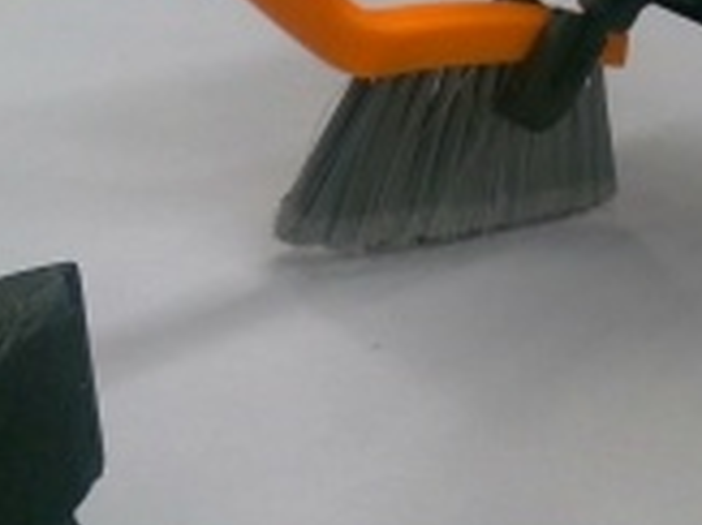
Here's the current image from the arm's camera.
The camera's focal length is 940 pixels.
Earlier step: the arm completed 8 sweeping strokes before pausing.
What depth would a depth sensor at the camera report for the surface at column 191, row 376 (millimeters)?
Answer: 265 mm.
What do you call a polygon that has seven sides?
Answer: A polygon with seven sides is called a heptagon.
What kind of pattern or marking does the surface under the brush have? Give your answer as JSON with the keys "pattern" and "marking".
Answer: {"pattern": "plain", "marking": "a tiny dark speck"}
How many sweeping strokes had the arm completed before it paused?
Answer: 8 sweeping strokes
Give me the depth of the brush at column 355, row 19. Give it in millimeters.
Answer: 270 mm.
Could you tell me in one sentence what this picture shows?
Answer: A brush with grey bristles and an orange body is held by a dark gripper over a plain pale surface, with another dark gripper part at the lower left.
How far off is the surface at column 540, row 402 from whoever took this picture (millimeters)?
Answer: 276 mm.
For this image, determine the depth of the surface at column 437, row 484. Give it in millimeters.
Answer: 244 mm.
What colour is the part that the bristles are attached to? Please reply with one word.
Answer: Orange
